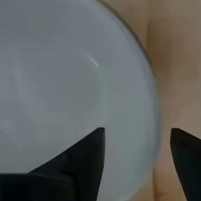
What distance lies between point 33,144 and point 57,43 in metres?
0.12

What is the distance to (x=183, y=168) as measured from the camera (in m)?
0.09

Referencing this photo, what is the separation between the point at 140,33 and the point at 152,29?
12 millimetres

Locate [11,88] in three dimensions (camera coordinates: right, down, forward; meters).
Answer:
(-0.092, -0.013, 0.217)

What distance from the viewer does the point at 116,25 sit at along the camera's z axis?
17.2 cm

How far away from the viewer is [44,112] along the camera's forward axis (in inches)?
8.74

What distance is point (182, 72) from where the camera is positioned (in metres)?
0.18

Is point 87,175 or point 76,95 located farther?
point 76,95

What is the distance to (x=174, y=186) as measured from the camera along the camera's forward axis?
0.23 m

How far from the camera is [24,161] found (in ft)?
0.84

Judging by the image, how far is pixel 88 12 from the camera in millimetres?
174

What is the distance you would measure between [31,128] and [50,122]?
0.03m

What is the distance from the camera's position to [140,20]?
0.554ft

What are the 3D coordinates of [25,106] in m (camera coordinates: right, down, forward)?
(-0.080, 0.007, 0.223)

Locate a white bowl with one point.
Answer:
[22, 85]

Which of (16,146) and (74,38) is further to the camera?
(16,146)

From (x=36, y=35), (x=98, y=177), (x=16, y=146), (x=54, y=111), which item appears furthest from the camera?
(x=16, y=146)

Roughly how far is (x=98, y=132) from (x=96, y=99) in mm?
109
